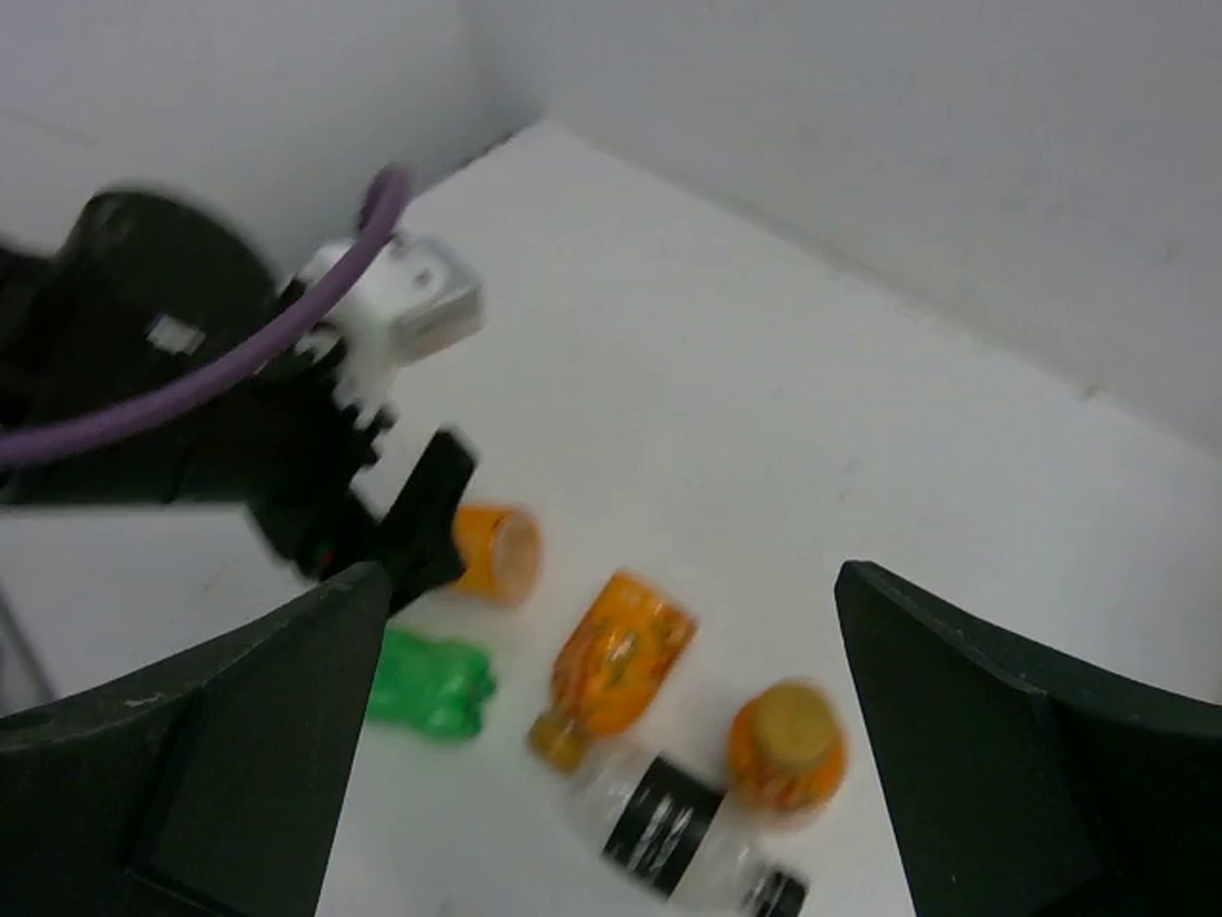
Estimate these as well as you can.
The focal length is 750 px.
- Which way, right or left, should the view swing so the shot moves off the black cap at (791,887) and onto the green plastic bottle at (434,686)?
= left
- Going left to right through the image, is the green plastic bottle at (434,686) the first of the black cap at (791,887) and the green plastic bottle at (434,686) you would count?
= yes
